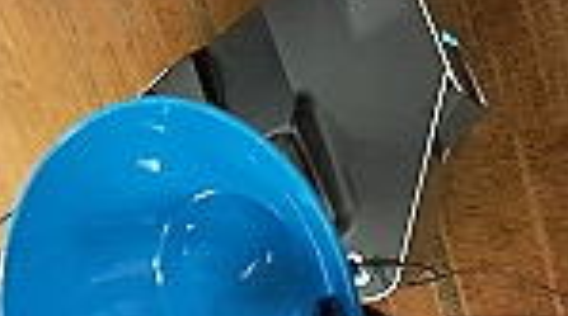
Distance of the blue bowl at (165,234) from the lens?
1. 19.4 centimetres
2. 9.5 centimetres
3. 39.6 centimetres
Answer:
1
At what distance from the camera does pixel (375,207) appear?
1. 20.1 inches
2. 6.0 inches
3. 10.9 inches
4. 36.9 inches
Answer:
1
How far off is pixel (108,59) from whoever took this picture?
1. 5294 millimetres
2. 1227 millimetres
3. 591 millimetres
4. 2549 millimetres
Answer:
2
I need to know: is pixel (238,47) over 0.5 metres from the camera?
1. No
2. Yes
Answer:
2
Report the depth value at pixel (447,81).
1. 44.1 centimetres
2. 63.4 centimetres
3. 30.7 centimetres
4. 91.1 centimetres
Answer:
1
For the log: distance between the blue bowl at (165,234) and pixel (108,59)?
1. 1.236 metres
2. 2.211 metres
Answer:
1
